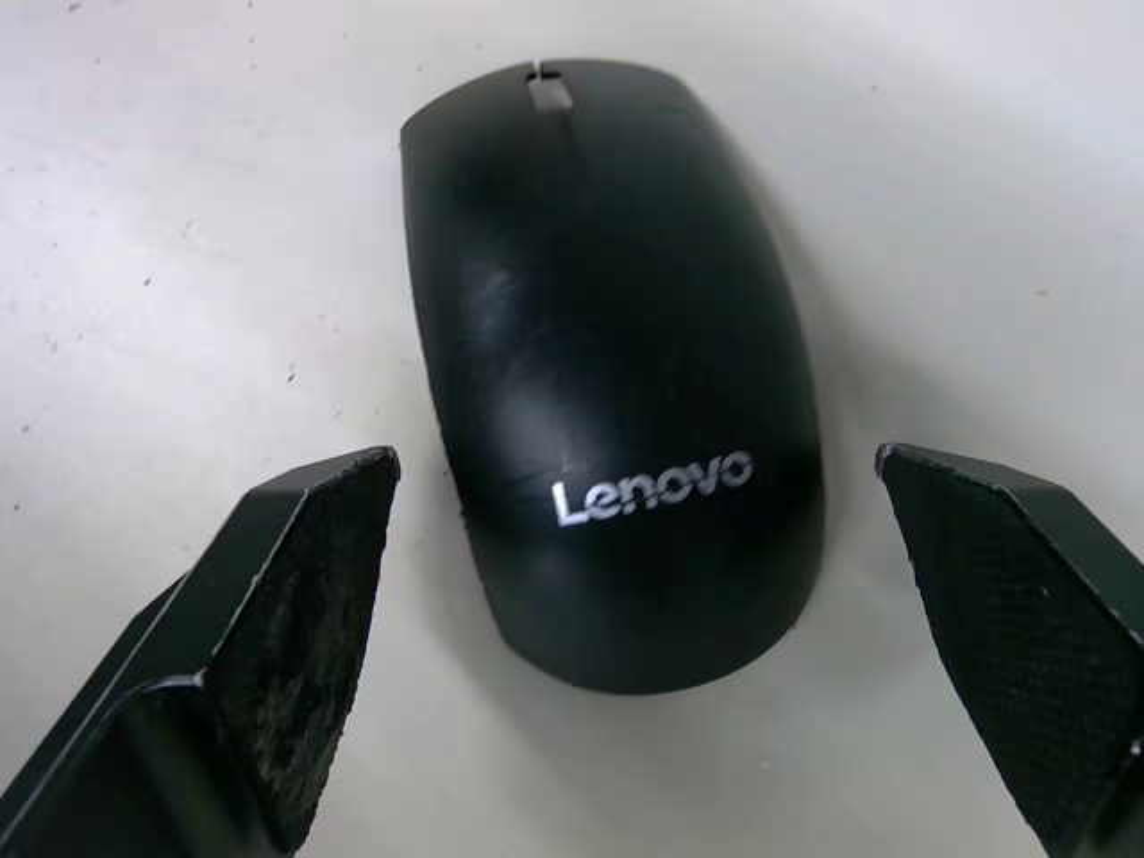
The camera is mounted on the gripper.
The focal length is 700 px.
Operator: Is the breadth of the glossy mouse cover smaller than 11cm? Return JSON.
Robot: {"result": true}
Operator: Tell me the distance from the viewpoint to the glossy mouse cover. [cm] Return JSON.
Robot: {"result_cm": 10.1}
